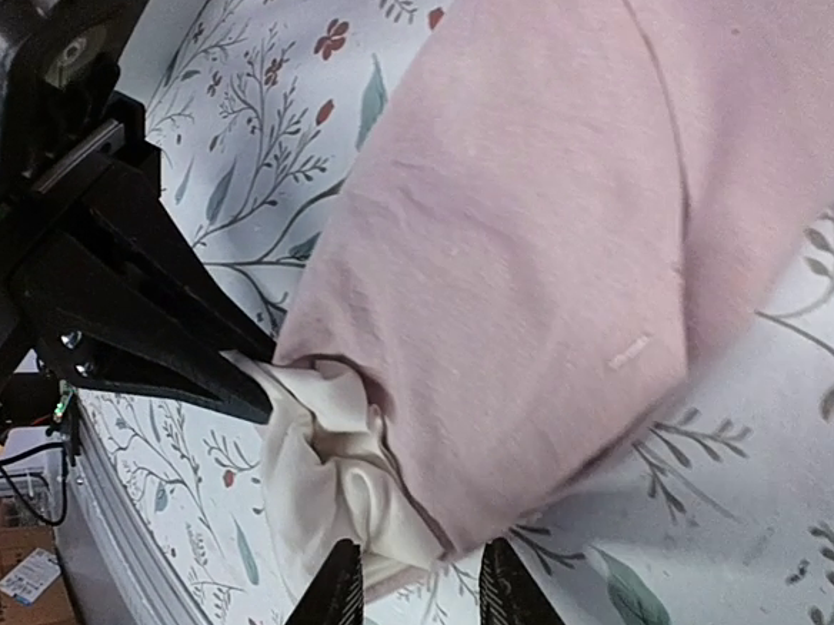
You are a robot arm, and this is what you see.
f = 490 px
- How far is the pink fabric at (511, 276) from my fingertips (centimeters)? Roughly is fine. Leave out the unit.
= 6
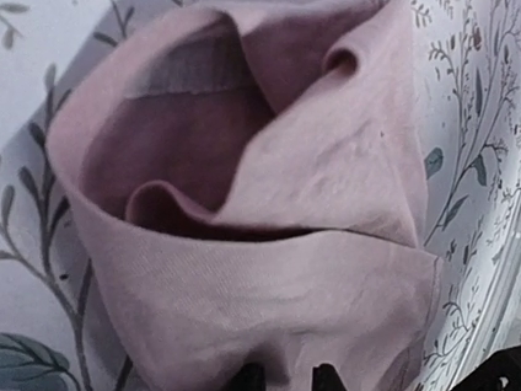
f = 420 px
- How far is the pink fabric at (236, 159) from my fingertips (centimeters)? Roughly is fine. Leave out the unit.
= 6
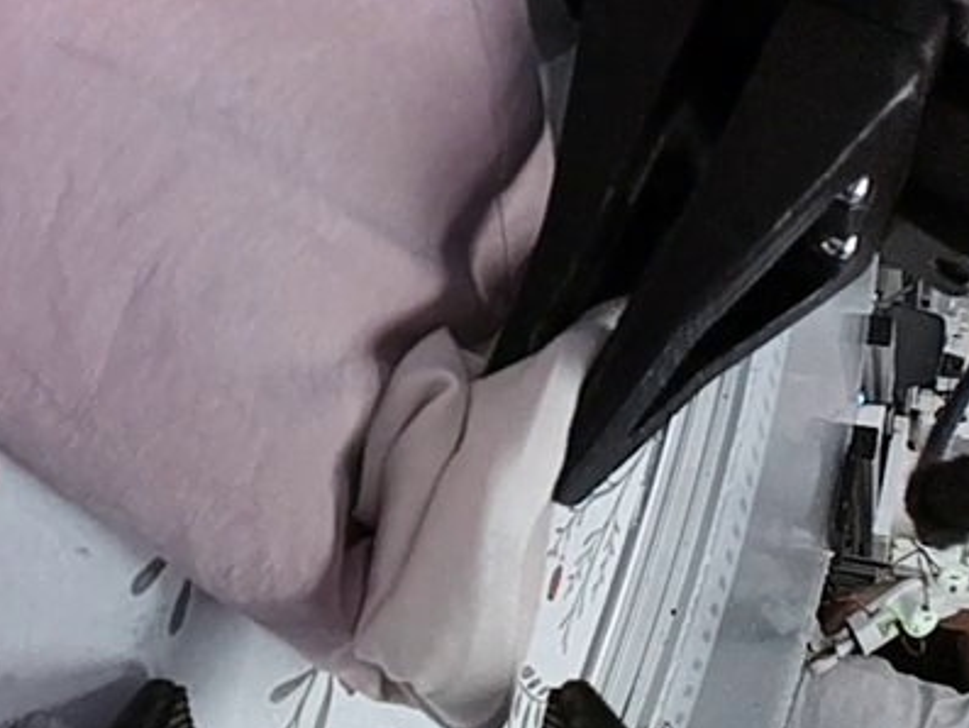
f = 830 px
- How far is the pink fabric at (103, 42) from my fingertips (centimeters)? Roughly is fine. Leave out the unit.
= 8
